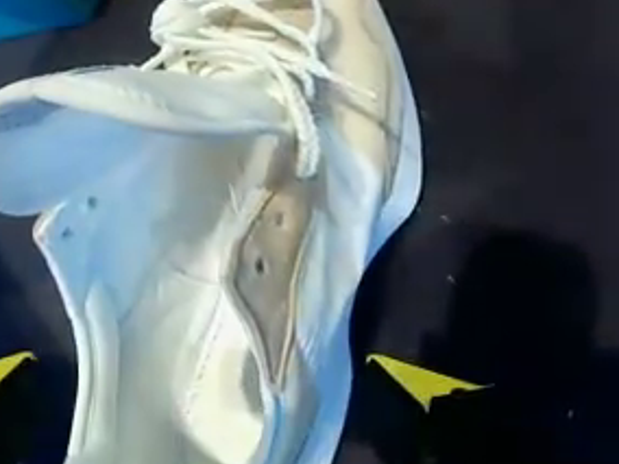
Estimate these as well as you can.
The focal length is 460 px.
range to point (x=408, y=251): 21.0cm
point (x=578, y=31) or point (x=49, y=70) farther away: Point (x=49, y=70)
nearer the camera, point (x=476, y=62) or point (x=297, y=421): Point (x=297, y=421)
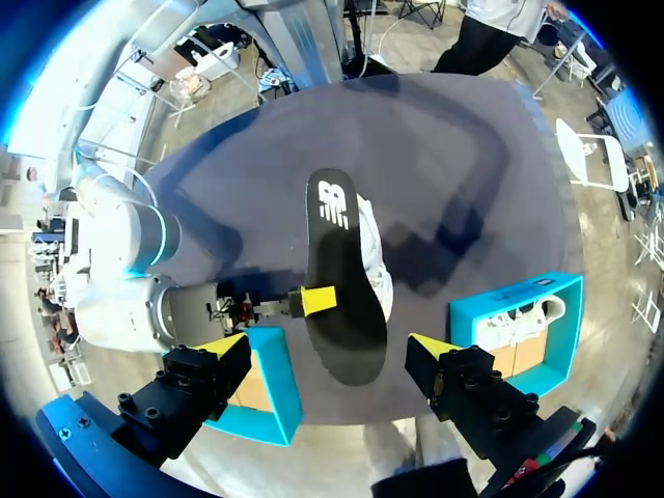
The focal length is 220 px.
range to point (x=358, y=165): 48.8cm
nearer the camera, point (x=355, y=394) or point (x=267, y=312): Point (x=267, y=312)
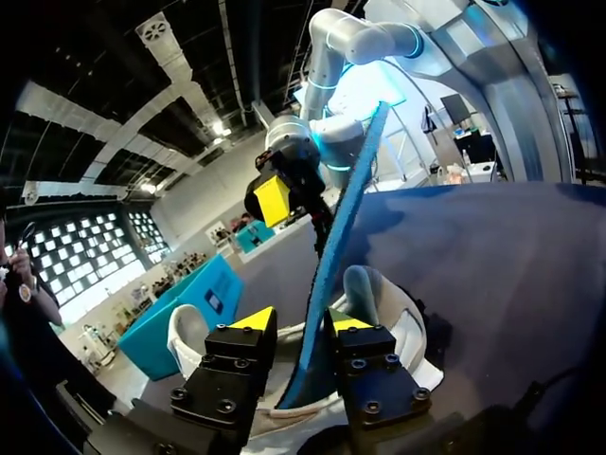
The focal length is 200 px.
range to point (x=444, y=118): 185.1cm
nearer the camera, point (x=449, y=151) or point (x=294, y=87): Point (x=449, y=151)
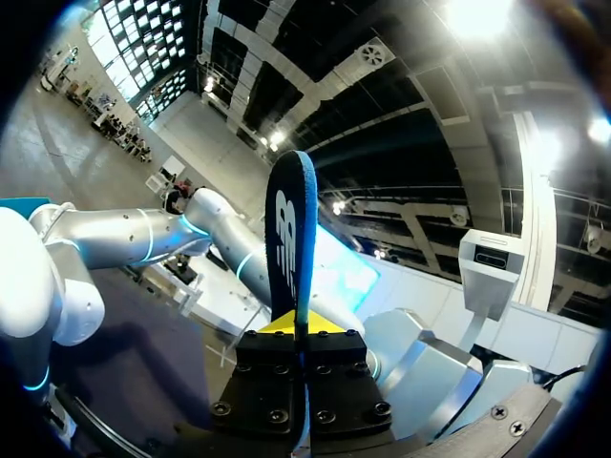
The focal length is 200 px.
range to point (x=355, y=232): 794.6cm
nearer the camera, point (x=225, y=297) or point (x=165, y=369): Point (x=165, y=369)
